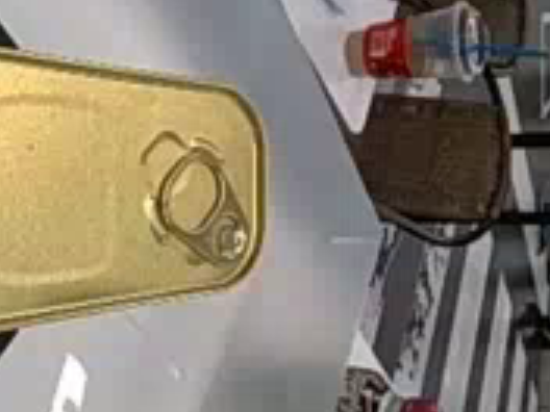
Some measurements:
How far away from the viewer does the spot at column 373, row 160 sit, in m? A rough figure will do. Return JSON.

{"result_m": 1.62}

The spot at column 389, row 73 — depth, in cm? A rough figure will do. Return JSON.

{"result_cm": 86}

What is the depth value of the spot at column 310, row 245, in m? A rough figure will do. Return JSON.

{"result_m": 0.45}

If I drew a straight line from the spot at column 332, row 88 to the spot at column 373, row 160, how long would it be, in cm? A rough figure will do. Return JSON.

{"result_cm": 80}

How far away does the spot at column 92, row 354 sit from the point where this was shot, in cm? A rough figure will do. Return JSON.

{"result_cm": 34}

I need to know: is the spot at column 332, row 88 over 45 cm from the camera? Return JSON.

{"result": true}

